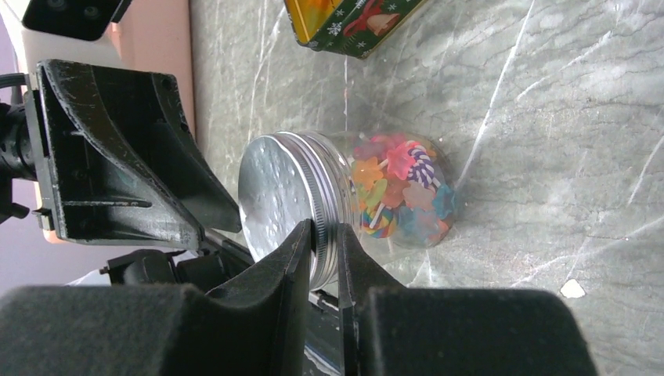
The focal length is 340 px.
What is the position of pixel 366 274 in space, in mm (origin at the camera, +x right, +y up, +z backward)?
(7, -22, -87)

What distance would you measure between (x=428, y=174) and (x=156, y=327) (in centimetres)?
19.0

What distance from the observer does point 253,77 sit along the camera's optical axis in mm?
406

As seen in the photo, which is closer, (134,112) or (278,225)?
(278,225)

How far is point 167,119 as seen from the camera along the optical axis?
22.0 cm

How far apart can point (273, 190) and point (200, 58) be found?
45.6 cm

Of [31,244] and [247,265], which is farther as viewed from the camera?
[31,244]

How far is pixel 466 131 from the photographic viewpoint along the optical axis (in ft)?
0.674

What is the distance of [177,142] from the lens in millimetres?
218

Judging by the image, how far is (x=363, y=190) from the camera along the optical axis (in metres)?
0.169

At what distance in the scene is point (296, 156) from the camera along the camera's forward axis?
0.502ft

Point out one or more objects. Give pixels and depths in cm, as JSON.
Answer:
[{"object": "tin", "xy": [356, 23], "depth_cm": 21.9}]

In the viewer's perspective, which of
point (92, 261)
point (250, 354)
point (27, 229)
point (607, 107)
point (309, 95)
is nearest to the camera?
point (250, 354)

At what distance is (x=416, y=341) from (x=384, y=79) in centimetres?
24.0

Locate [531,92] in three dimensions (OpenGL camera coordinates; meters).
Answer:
(0.101, 0.049, -0.176)

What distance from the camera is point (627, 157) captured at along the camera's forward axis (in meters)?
0.148

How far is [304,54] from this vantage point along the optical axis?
12.73 inches

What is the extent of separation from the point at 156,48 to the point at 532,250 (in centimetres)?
55.4
